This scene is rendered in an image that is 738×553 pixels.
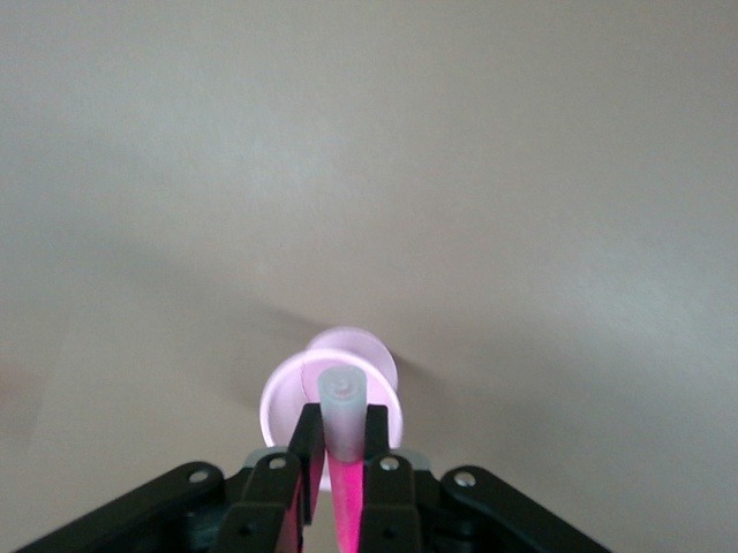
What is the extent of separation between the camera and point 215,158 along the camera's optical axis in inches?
14.41

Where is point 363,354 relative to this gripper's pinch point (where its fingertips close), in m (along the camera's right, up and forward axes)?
(0.004, 0.007, 0.176)

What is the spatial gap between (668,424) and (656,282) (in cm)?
11.6

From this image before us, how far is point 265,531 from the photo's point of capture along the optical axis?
0.09 meters

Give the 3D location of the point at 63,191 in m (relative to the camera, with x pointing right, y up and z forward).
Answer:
(-0.263, 0.076, 0.377)

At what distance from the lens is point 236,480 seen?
0.389 feet

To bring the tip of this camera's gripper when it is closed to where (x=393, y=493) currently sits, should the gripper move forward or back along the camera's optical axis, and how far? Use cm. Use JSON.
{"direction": "back", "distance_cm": 6.2}

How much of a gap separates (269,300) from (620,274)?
0.28m

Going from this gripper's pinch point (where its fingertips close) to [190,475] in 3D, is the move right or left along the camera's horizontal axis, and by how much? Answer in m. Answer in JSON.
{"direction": "left", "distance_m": 0.035}

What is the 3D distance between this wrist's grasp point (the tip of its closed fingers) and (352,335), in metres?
0.20

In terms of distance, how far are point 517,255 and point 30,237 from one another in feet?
1.35

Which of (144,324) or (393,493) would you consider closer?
(393,493)

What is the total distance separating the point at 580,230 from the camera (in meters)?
0.35

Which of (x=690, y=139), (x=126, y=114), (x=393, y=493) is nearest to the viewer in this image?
(x=393, y=493)

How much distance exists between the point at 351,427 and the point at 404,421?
0.801 ft

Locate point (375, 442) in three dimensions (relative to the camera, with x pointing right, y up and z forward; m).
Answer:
(0.001, -0.049, 0.134)

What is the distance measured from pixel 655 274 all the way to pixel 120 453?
0.47m

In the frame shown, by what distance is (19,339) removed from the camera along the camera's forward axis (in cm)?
39.0

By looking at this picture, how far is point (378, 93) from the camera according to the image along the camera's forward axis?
35.3 centimetres

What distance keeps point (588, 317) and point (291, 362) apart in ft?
0.77

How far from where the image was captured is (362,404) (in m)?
0.14

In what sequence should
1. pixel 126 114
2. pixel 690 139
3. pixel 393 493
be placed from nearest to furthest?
pixel 393 493 < pixel 690 139 < pixel 126 114

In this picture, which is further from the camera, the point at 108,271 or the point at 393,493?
the point at 108,271

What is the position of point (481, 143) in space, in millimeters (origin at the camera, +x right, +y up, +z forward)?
(86, 109, 351)

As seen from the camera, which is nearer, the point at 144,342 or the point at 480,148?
the point at 480,148

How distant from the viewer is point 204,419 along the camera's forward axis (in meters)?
0.39

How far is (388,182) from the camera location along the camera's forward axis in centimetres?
35.8
